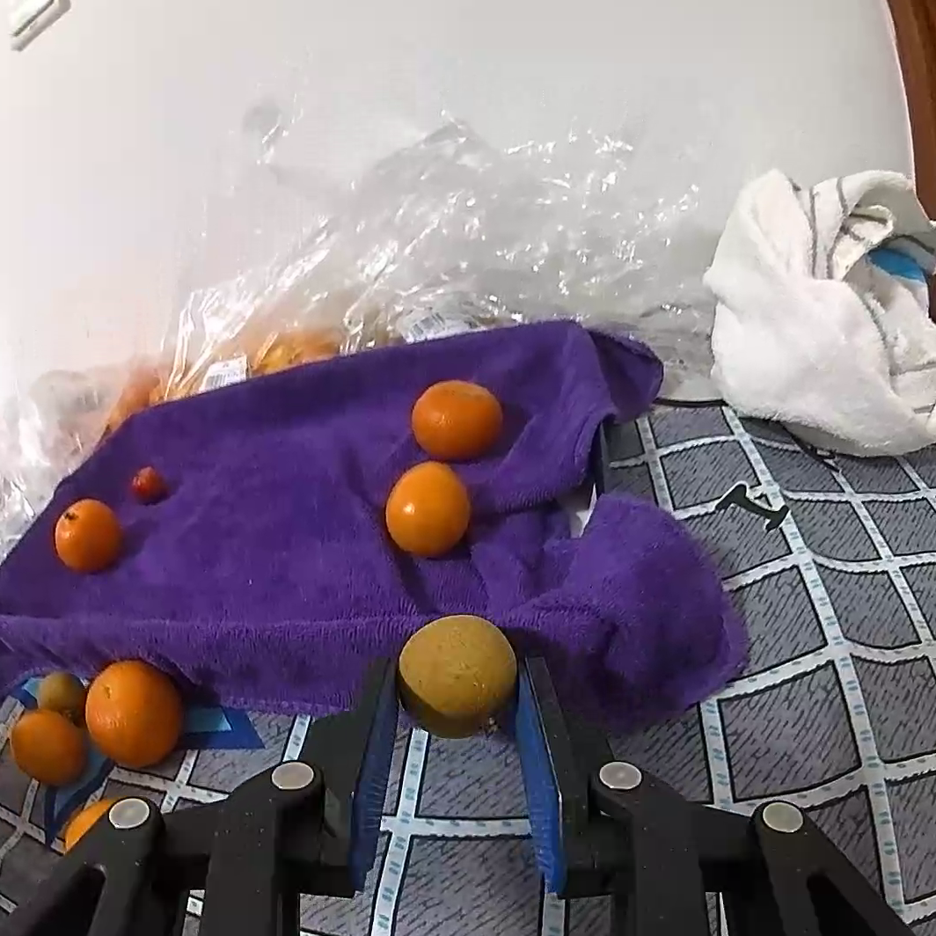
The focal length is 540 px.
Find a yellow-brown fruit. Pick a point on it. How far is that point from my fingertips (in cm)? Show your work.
Where the fingertips would meet: at (460, 686), depth ≈ 12.9 cm
Yellow-brown fruit: at (458, 676), depth ≈ 11.1 cm
Ahead = object depth - fingertip depth = 11.1 - 12.9 = -1.8 cm
Right of the fingertips ≈ -0.1 cm
Down from the fingertips ≈ -0.7 cm
Straight-line distance = √(ahead² + right² + down²) = √((-1.8)² + (-0.1)² + (-0.7)²) = 1.9 cm
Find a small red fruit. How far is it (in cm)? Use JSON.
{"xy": [148, 483], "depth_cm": 29.8}
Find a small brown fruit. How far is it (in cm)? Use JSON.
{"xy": [60, 693], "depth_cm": 17.9}
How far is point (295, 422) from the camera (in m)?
0.32
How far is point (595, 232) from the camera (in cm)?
32.6
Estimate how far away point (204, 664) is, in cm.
16.4
